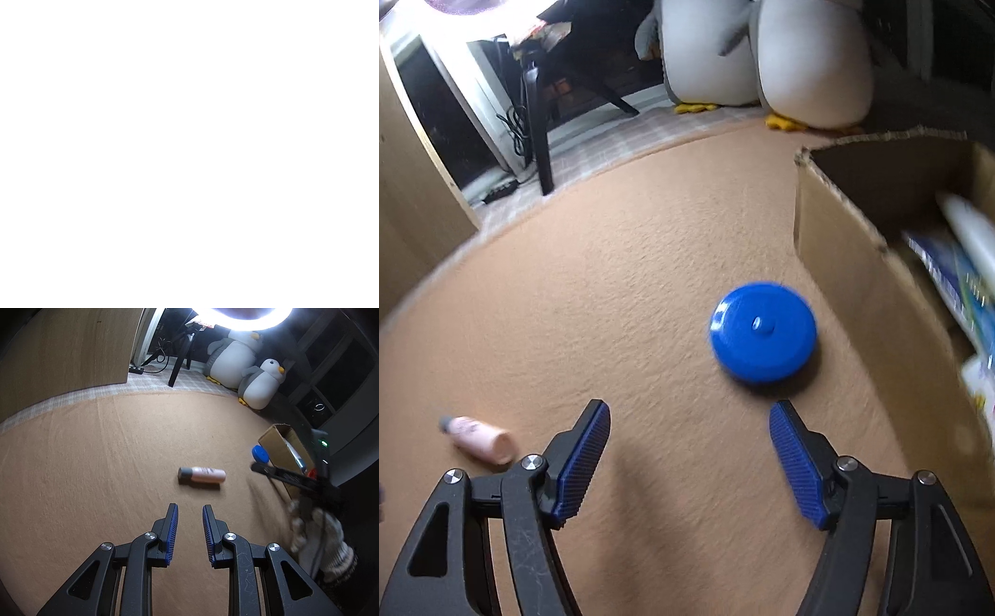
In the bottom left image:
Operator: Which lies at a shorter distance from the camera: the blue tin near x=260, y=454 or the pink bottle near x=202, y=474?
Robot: The pink bottle.
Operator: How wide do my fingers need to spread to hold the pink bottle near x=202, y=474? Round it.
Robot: Approximately 2 cm.
